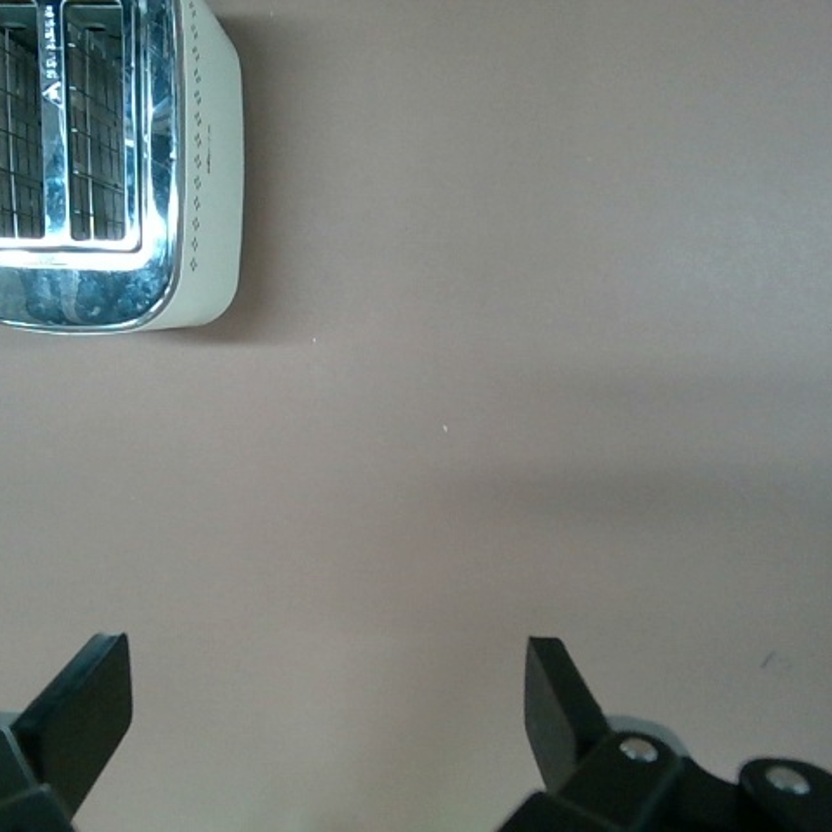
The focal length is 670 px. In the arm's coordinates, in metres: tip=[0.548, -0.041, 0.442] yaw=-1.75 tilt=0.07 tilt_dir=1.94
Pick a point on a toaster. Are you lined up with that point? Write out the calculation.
Toaster: at (92, 122)
Spot straight below the gripper: (388, 431)
Offset right in the image ≈ -0.186 m
Offset up in the image ≈ 0.226 m
Image right, in the arm's axes = (cos(yaw), sin(yaw)) = (cos(-1.75), sin(-1.75)) = (-0.178, -0.984)
Image up, in the arm's axes = (-sin(yaw), cos(yaw)) = (0.984, -0.178)
Move = offset right * image right + offset up * image up = -0.186 * (-0.178, -0.984) + 0.226 * (0.984, -0.178) = (0.255, 0.143) m
Goal = tip + move = (0.548, -0.041) + (0.255, 0.143) = (0.803, 0.102) m
Distance to move = sqrt(0.255^2 + 0.143^2) = 0.292 m
Lined up (within 0.02 m)? 0.292 >= 0.02, so no
